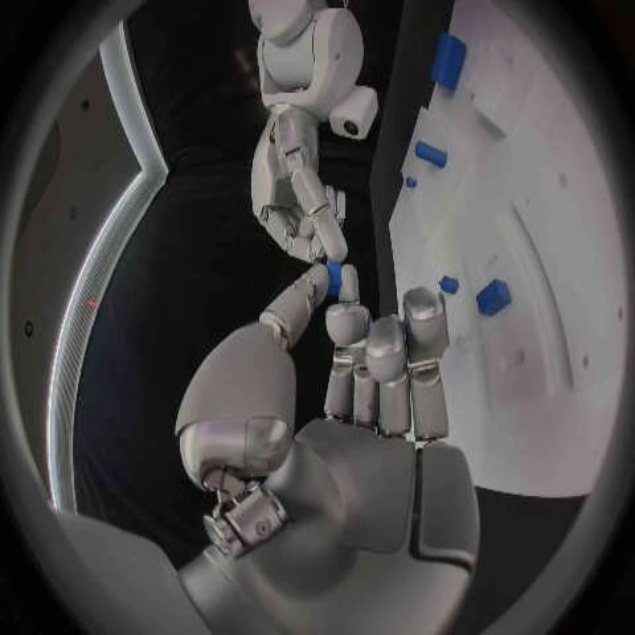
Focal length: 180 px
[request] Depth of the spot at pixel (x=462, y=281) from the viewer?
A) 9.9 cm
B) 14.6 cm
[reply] B
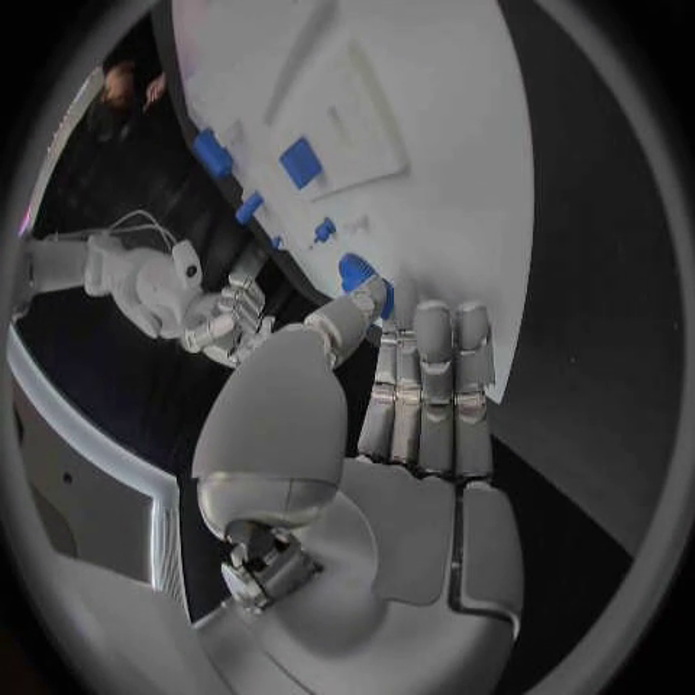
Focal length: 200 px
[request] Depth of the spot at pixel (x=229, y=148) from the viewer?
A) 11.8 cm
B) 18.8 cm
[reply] B
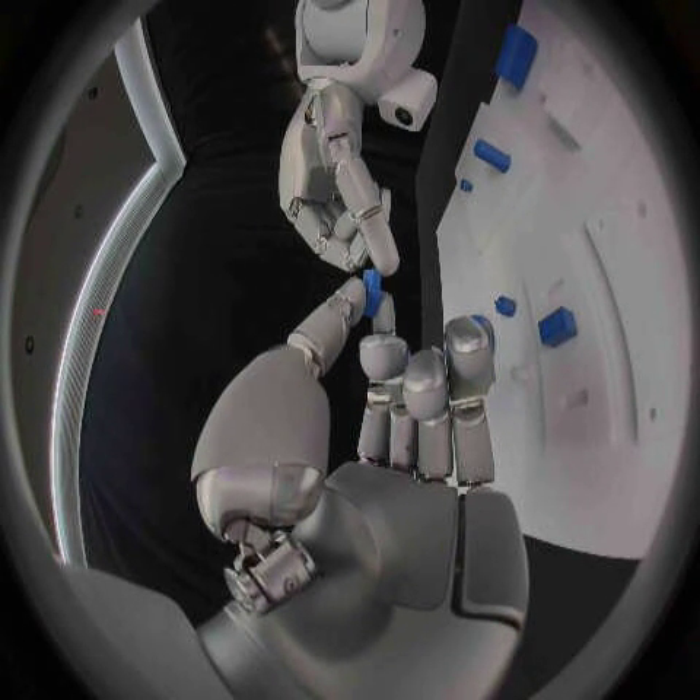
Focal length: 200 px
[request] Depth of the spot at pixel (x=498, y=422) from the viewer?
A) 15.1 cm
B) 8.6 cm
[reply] A
